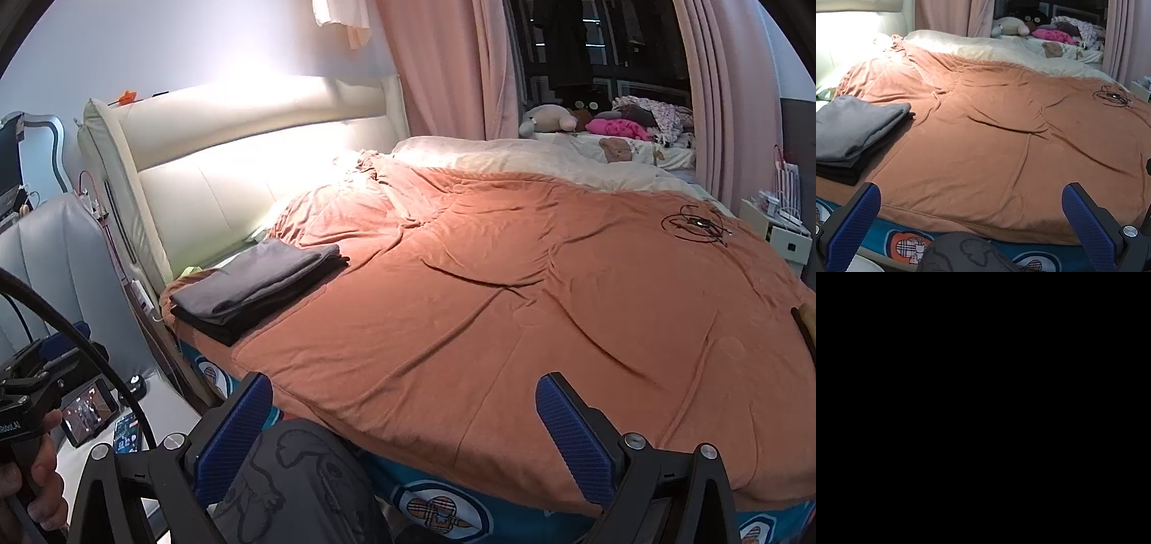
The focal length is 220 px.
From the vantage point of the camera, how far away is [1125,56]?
5.335 ft

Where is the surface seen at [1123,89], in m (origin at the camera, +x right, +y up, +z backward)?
(0.934, 0.286, -1.206)

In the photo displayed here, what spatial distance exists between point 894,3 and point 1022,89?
1.219 m

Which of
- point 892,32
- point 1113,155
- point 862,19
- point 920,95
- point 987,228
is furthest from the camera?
point 892,32

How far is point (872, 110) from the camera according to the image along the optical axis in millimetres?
576

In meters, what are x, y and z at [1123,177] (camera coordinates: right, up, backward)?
(0.361, -0.113, -0.470)

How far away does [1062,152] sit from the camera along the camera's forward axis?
0.567 metres

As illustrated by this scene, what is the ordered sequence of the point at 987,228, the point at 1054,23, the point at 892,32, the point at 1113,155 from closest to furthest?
1. the point at 987,228
2. the point at 1113,155
3. the point at 892,32
4. the point at 1054,23

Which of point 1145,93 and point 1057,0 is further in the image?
point 1057,0

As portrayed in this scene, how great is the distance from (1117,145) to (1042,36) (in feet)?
5.346

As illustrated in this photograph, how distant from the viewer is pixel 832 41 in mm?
768

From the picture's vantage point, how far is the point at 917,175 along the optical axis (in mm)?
423

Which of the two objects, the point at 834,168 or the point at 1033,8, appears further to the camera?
the point at 1033,8

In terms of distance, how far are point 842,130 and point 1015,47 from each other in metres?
1.358

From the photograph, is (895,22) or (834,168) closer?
(834,168)

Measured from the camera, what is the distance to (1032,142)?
0.599 metres

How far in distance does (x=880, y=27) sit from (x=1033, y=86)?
1.042 m

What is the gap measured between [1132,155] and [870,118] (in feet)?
2.493

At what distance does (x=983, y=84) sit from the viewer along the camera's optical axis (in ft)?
3.554

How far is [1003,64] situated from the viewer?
121.9 cm

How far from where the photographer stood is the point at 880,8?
121.0cm

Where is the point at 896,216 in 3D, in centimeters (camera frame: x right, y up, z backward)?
(-15.1, -14.6, -34.9)

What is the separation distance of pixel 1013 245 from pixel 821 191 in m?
0.390
